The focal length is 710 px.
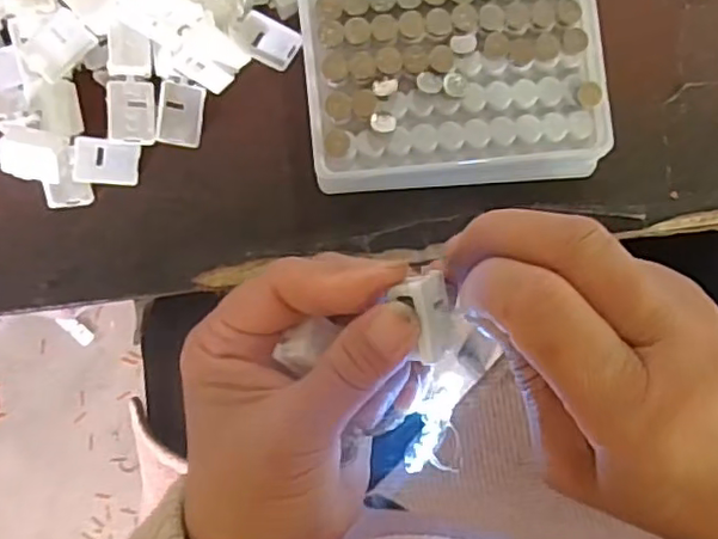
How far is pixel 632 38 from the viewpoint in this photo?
33.7 cm

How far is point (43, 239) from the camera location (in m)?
0.323

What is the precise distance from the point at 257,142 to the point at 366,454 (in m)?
0.153

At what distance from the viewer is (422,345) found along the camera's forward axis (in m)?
0.219

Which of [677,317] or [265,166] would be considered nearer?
[677,317]

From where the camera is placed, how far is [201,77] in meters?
0.312

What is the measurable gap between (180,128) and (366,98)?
0.088 m

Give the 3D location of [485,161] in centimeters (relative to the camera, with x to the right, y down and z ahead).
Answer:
(5.6, -4.8, 30.9)

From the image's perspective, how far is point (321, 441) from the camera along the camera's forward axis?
0.228 m

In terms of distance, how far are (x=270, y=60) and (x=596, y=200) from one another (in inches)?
6.57

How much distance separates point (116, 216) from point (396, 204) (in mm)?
127

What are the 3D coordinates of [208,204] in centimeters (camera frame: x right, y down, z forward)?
(-6.9, -3.0, 33.0)

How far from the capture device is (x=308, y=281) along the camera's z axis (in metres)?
0.229

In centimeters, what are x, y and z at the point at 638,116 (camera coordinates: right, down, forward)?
(13.6, -7.5, 33.5)

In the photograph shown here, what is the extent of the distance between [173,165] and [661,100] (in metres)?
0.235

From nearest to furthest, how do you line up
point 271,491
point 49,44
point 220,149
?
point 271,491 < point 49,44 < point 220,149

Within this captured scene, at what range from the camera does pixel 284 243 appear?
32.9cm

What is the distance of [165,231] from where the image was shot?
0.328 meters

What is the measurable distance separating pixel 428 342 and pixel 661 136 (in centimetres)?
19.2

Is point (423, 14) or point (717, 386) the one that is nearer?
point (717, 386)

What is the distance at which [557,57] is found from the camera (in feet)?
0.995

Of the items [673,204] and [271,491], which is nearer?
[271,491]

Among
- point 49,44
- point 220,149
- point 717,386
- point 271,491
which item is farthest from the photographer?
point 220,149
